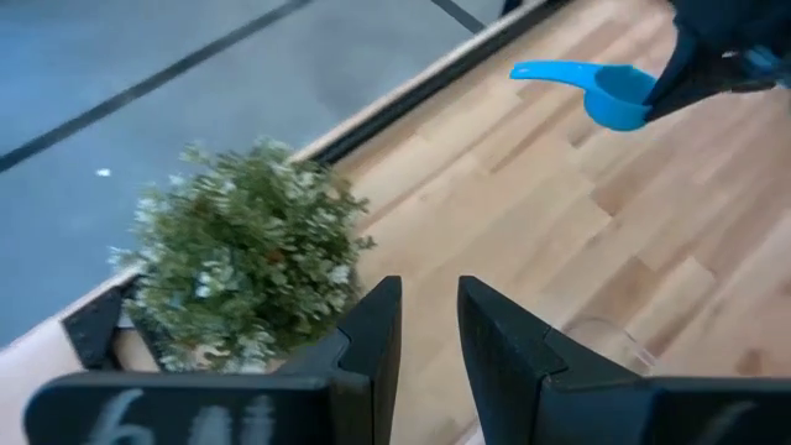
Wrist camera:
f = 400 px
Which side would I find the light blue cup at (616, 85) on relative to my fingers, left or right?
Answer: Confirmed: right.
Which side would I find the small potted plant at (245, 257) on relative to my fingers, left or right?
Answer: Confirmed: left.
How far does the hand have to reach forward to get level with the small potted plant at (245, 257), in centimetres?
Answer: That'd be 12.2cm.
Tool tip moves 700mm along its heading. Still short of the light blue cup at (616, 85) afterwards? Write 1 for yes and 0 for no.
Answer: 0
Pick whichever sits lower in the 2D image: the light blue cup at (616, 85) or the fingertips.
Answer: The fingertips are lower in the 2D image.
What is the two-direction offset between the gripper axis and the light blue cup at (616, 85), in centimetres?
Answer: The in-plane displacement from the gripper axis to the light blue cup at (616, 85) amounts to 18.5cm to the right and 5.2cm up.
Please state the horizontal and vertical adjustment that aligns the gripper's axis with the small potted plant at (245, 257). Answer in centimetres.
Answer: It's 10.2cm to the left and 4.4cm down in the gripper's frame.
